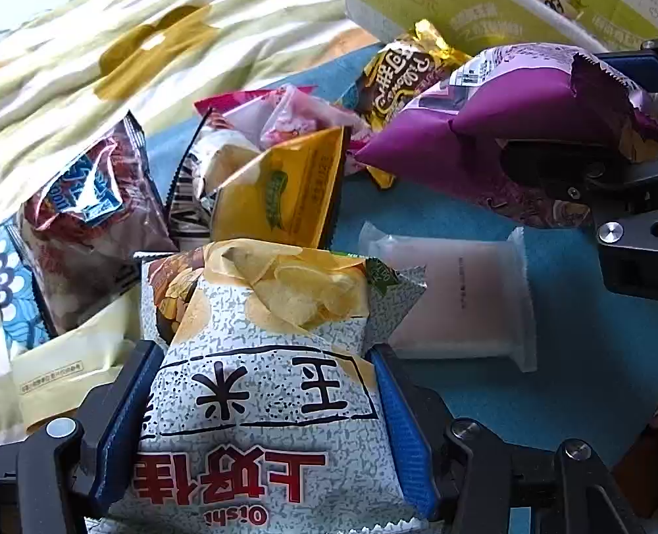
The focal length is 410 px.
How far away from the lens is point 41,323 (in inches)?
8.58

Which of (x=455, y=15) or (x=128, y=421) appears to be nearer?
(x=128, y=421)

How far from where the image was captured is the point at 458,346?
201 millimetres

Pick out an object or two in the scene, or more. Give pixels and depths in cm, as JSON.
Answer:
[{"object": "grey-white Oishi chip bag", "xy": [266, 436], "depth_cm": 8.1}, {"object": "blue table mat", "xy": [562, 404], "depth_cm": 19.9}, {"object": "flat white packet", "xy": [456, 292], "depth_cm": 20.0}]

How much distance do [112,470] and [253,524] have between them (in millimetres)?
32

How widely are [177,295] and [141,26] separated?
0.739m

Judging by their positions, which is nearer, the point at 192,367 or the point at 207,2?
the point at 192,367

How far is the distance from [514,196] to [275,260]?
0.098 m

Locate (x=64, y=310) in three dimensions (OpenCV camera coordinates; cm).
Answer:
(-14.4, 2.6, 18.9)

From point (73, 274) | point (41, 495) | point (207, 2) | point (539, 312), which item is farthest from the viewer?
point (207, 2)

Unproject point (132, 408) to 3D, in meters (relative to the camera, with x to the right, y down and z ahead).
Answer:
(-0.042, 0.032, 0.078)

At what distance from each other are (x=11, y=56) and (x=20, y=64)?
0.244ft

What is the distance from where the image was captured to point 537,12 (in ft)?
0.572

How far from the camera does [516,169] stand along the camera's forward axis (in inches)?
5.12

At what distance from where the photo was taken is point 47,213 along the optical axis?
178 mm

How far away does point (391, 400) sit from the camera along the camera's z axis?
3.60 inches

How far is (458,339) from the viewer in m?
0.199

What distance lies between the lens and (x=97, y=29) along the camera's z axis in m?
0.616
